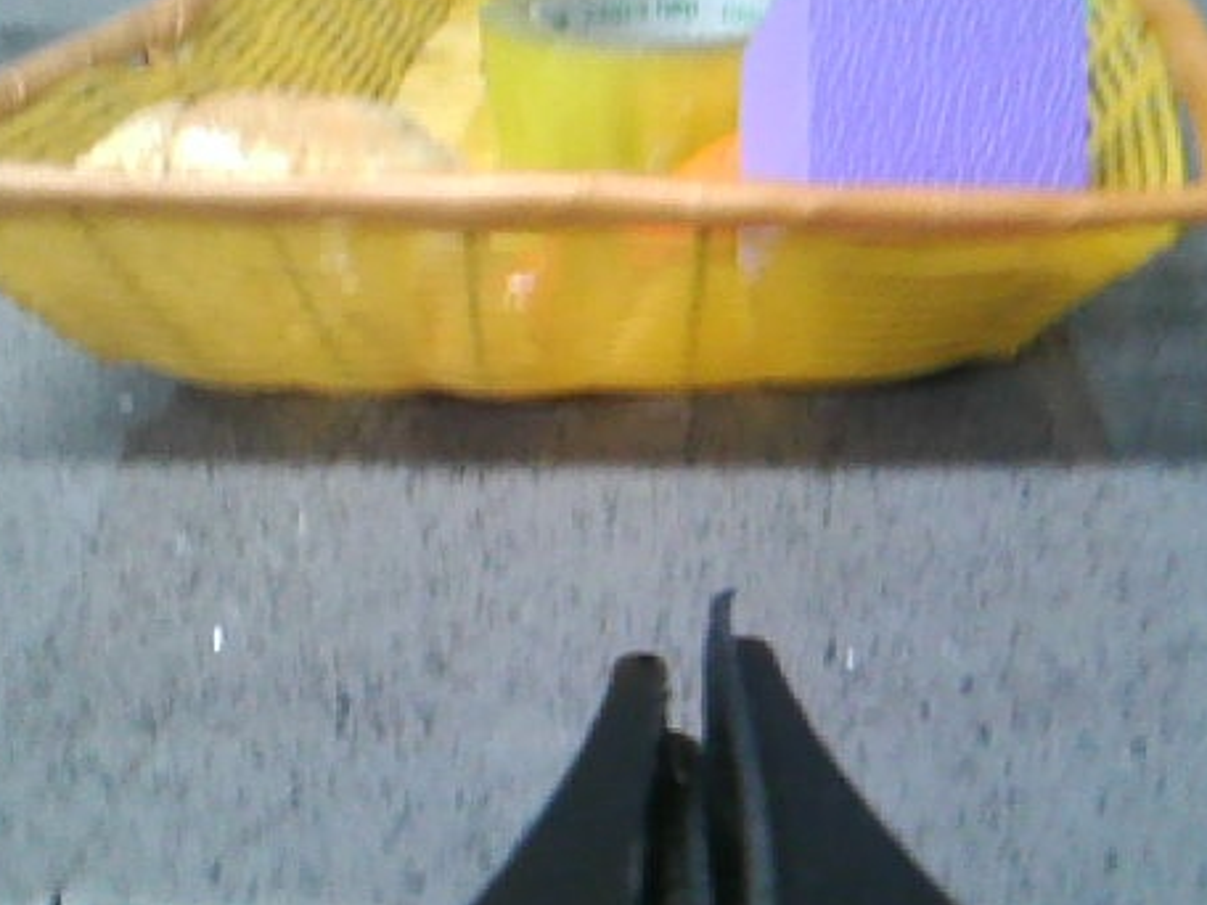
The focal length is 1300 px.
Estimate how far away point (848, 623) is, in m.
0.23
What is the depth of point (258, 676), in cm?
23.0
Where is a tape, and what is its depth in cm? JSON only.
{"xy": [612, 72], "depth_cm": 34.8}
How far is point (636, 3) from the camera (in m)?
0.43
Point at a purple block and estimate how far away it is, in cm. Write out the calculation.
Pixel: (901, 64)
Opposite edges: (745, 58), (1086, 65)
Apparent size = √((1086 - 745)² + (65 - 58)²) = 341 px
Real size ≈ 7.5 cm
Distance = focal length × real size / apparent size = 1300 × 7.5 / 341 = 28.6 cm
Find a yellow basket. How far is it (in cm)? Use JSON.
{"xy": [501, 284], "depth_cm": 26.5}
